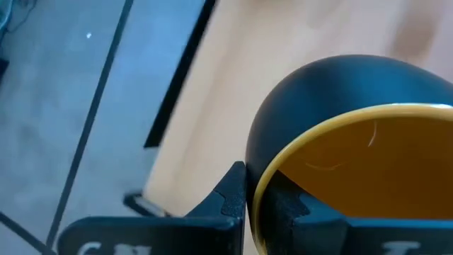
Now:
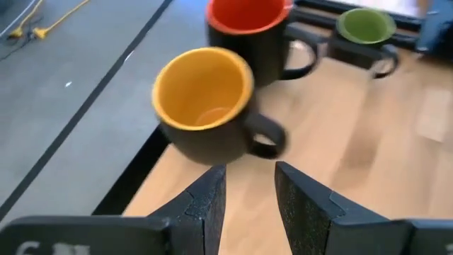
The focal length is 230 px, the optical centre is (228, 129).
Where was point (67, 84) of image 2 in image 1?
[88, 36]
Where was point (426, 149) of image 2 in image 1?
out of view
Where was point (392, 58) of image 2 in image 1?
out of view
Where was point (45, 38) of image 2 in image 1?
out of view
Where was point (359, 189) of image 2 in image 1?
hidden
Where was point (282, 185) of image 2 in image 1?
on the gripper
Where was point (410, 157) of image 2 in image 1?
out of view
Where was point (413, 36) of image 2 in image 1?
out of view
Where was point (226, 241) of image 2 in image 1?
hidden
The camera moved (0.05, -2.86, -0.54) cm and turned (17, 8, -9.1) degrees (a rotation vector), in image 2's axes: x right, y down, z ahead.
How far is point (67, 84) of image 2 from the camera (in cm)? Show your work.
Same point in image 1: (88, 36)
Lens distortion: small
Corrected for the turn = (88, 36) rotated by (-17, -8, 9.1) degrees = (67, 81)
Parallax in y = 81 − 84 = -3 px, too small to triangulate
Depth ≈ 145.3 cm
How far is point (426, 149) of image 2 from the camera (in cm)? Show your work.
Same point in image 1: out of view, so can't triangulate
Depth ≈ 39.8 cm
